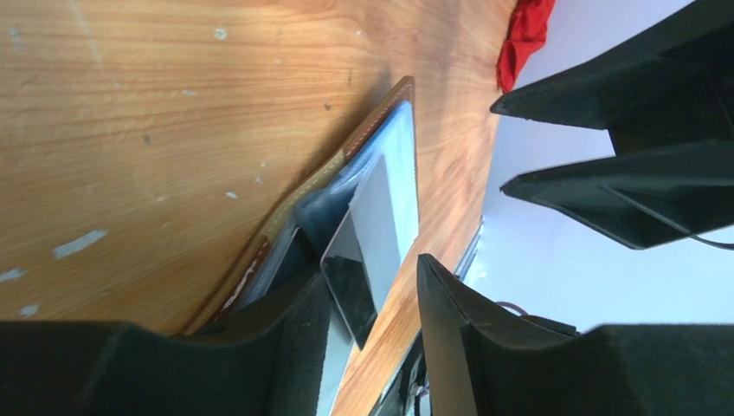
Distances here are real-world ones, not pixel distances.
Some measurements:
What distance is there between the spot at [497, 285] and the spot at [161, 330]?
=> roughly 71.7 centimeters
What distance is there between the spot at [73, 263] and the spot at [426, 118]?
=> roughly 21.1 centimeters
What distance is there between the spot at [494, 217] and the spot at [471, 308]?
=> roughly 63.9 centimeters
Relative to the spot at [55, 172], how far back does the spot at [497, 285] sit?
=> roughly 67.1 centimeters
Does the spot at [494, 217] fall at a range of less than 200 centimeters from the camera? (yes/no)
=> yes
between the spot at [161, 330] and the spot at [73, 263] which is further from camera
=> the spot at [161, 330]
